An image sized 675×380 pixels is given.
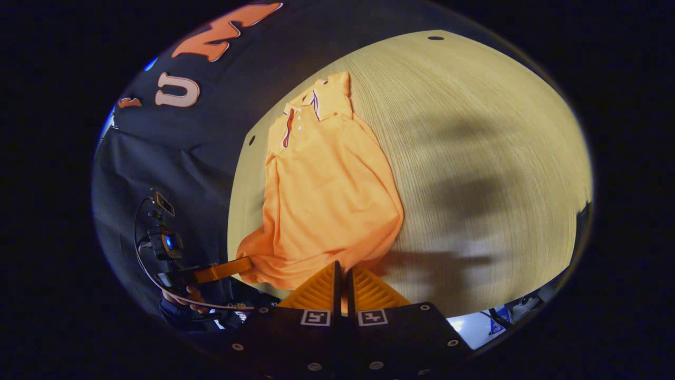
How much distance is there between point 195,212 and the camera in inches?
34.62

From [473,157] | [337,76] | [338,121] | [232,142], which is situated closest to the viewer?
[473,157]

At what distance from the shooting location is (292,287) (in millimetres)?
196

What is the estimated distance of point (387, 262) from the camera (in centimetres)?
16.4

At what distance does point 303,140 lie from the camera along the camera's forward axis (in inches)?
12.08

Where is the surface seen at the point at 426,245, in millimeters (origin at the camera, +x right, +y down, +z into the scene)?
(87, 57, 144)

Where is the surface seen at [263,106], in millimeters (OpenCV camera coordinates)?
(-334, -448, 612)

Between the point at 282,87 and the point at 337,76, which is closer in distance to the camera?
the point at 337,76

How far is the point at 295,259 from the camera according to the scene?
22.7cm

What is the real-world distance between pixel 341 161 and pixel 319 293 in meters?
0.187

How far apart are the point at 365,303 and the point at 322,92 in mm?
437

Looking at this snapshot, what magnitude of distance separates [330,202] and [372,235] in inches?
3.20

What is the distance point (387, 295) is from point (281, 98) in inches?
30.86

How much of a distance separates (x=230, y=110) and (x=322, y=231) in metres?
0.770

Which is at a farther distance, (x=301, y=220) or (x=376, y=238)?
(x=301, y=220)

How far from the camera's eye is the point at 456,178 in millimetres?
142

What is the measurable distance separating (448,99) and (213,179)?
3.726 ft

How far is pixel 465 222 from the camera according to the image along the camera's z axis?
125mm

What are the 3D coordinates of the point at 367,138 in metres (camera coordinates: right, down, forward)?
(0.040, -0.088, 0.219)

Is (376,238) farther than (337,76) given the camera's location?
No

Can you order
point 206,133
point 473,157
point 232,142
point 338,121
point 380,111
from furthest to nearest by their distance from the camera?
1. point 232,142
2. point 206,133
3. point 338,121
4. point 380,111
5. point 473,157

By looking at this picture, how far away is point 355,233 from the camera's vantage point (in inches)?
7.24

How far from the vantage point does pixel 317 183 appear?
0.806 ft
